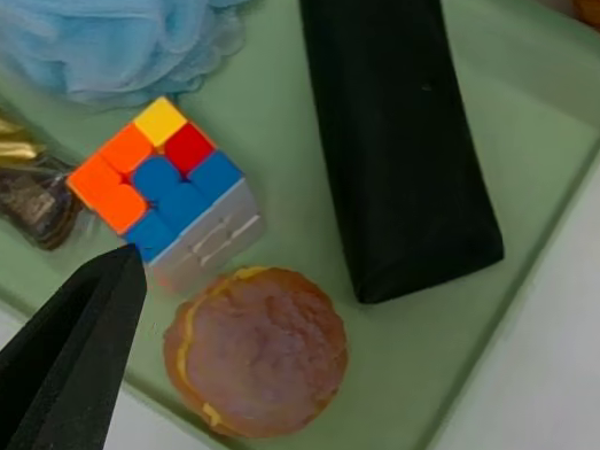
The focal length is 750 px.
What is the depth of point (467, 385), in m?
0.34
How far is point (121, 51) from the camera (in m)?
0.32
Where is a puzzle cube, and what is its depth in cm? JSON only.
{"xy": [164, 187], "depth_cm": 31.2}
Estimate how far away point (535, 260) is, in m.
0.35
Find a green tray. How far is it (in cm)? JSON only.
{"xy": [542, 69], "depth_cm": 37.8}
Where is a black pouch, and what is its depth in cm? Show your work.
Position in the image: (414, 210)
Endpoints: (320, 127), (459, 93)
Apparent size = √((459 - 320)² + (127 - 93)²) = 143 px
Real size ≈ 6.6 cm
Depth = focal length · real size / apparent size = 750 · 6.6 / 143 = 34.6 cm
